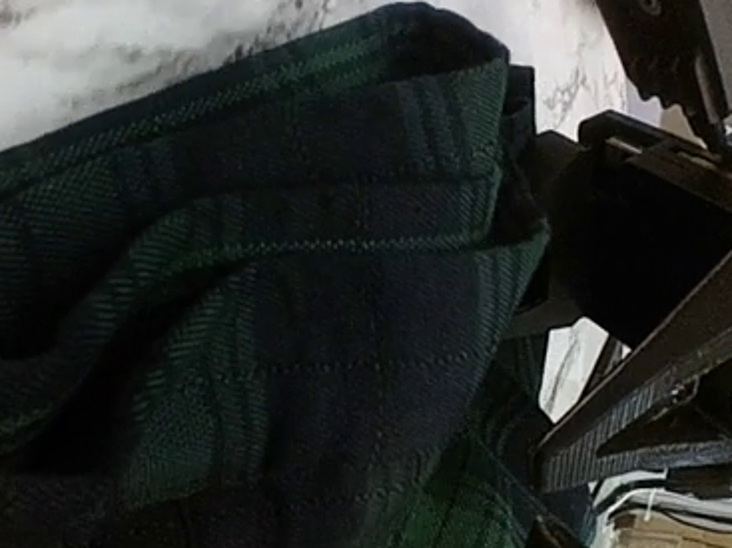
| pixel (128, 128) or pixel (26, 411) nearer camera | Pixel (26, 411). |
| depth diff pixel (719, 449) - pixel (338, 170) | 4.3 cm. |
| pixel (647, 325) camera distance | 20.1 cm. |
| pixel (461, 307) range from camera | 12.9 cm. |
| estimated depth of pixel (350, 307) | 11.9 cm. |
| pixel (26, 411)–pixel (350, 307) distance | 5.8 cm. |
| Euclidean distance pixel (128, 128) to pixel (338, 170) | 3.8 cm. |
